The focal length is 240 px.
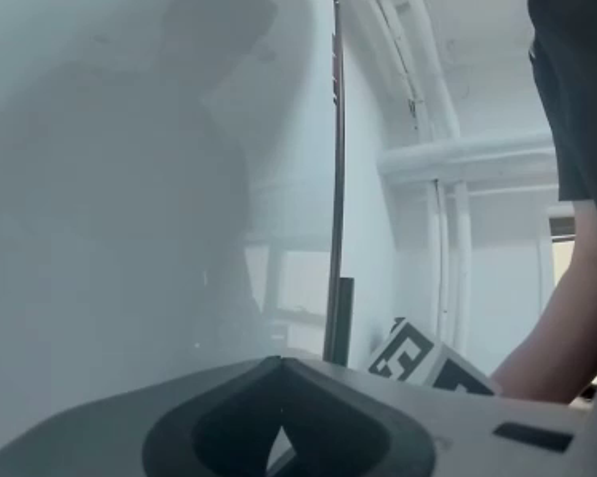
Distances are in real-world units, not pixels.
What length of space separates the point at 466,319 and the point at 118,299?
5.970ft

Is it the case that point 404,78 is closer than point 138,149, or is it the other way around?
point 138,149

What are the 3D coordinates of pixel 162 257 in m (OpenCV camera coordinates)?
(-0.075, 0.011, 0.120)

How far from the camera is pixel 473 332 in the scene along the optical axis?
145.7 centimetres

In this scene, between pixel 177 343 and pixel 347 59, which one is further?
pixel 347 59

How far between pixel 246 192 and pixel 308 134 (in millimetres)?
120

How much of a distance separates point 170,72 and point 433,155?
1.64 metres

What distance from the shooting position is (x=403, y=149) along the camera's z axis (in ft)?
5.00

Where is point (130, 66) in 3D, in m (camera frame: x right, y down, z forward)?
(-0.094, -0.099, 0.101)

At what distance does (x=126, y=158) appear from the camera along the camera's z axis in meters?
0.10

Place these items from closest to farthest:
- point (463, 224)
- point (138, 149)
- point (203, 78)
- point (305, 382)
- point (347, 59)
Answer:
point (305, 382) → point (138, 149) → point (203, 78) → point (347, 59) → point (463, 224)

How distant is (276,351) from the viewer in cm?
19.1

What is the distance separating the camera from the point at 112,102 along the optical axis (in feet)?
0.31

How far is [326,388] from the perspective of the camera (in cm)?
7.3

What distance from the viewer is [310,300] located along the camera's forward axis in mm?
234

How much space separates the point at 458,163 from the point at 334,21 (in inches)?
54.58

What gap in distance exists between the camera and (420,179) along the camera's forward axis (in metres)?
1.63
